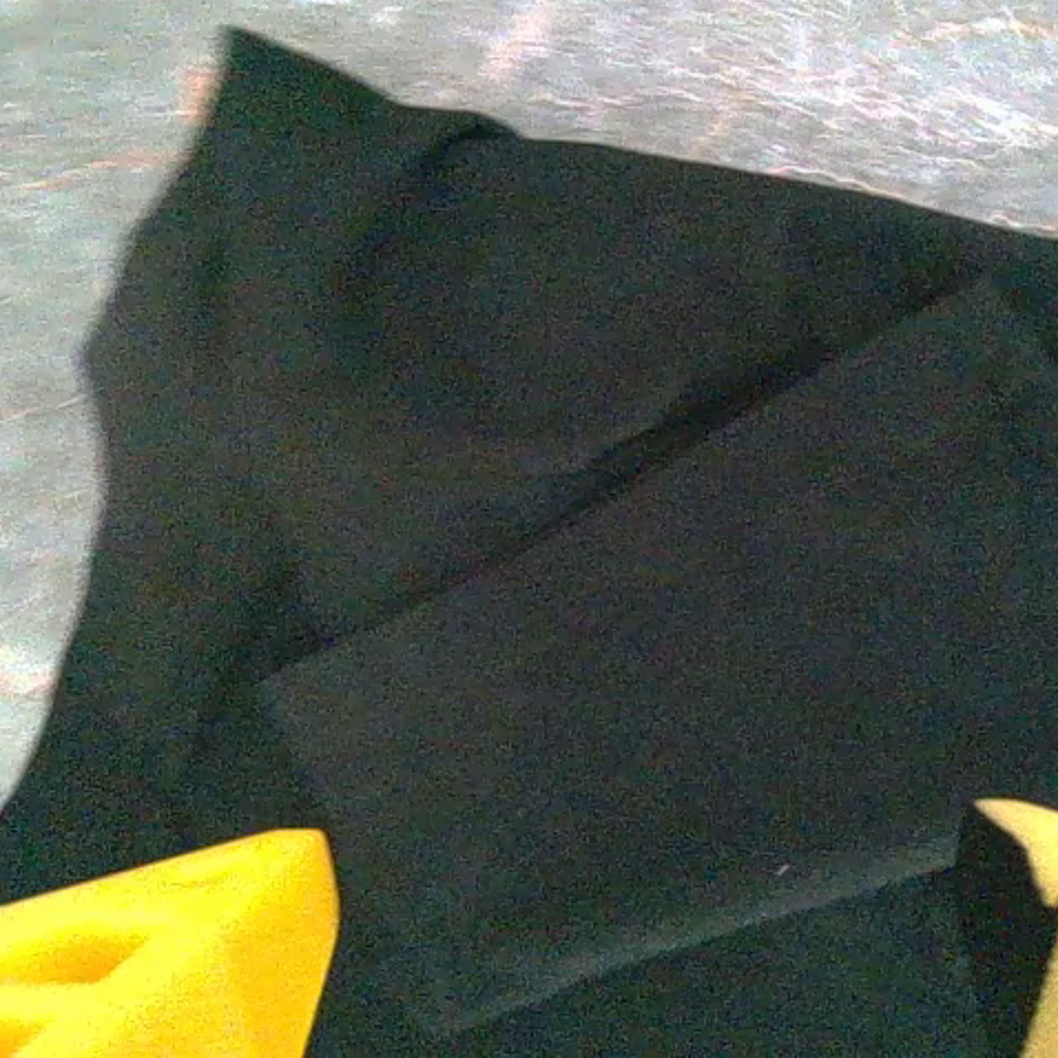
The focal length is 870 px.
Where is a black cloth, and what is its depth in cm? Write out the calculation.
Position in the image: (607, 536)
Edge pixels: (600, 992), (803, 184)
Apparent span = sqrt((803 - 600)^2 + (992 - 184)^2) = 833 px
Physical span: about 18.9 cm
Distance = focal length * physical span / apparent span = 870 * 18.9 / 833 = 19.7 cm
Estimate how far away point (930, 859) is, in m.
0.17
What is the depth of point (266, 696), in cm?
21.0
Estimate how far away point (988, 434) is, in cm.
17.1
